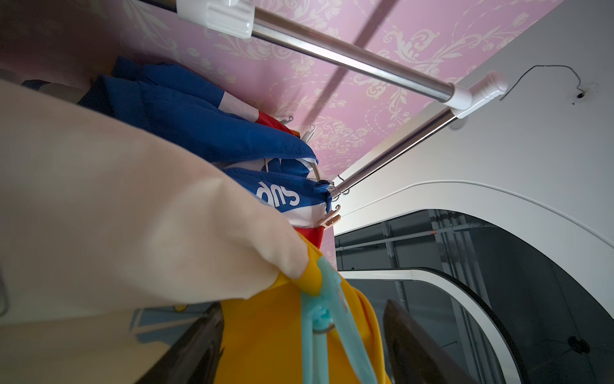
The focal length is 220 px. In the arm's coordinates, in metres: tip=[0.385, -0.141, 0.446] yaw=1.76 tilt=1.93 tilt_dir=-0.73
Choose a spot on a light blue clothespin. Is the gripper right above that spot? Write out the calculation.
Light blue clothespin: pixel (327, 319)
Where the gripper would land: (305, 310)
Error right in the image: about 0.003 m
Error up in the image: about 0.004 m
Image right, in the arm's axes = (cos(yaw), sin(yaw)) = (cos(1.76), sin(1.76)) = (-0.188, 0.982)
Image up, in the arm's axes = (-sin(yaw), cos(yaw)) = (-0.982, -0.188)
Move = error right * image right + error up * image up = 0.003 * (-0.188, 0.982) + 0.004 * (-0.982, -0.188) = (-0.004, 0.002) m
Goal = tip + move = (0.385, -0.141) + (-0.004, 0.002) = (0.381, -0.139) m
Length of the move = sqrt((-0.004)^2 + 0.002^2) = 0.004 m
Lined up (within 0.02 m)? 0.004 < 0.02, so yes
